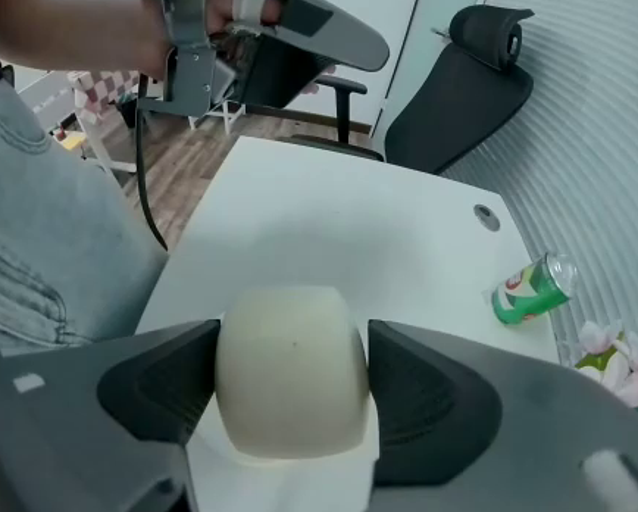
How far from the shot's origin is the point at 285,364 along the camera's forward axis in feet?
0.244

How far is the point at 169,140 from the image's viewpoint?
4.603 feet

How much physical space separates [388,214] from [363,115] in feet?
5.948

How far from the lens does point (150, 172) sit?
122.0 centimetres

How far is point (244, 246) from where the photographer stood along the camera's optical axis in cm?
26.5

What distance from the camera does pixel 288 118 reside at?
1788 millimetres

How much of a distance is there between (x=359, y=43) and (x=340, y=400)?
0.179 m

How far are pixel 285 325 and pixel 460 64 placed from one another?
2.679ft

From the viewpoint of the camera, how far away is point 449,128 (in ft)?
1.599

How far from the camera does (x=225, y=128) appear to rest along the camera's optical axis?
1.581 m

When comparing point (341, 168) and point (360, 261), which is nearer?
point (360, 261)

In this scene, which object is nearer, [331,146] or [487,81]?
[487,81]

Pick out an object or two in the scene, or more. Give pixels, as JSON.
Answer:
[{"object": "green can", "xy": [531, 289]}]

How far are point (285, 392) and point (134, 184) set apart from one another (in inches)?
66.35

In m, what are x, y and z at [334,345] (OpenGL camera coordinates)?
(0.006, -0.033, -0.081)

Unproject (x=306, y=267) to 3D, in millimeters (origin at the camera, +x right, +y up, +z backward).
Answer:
(-15, -14, -269)

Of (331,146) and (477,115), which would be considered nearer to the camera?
(477,115)

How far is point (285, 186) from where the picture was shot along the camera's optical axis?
0.326 metres
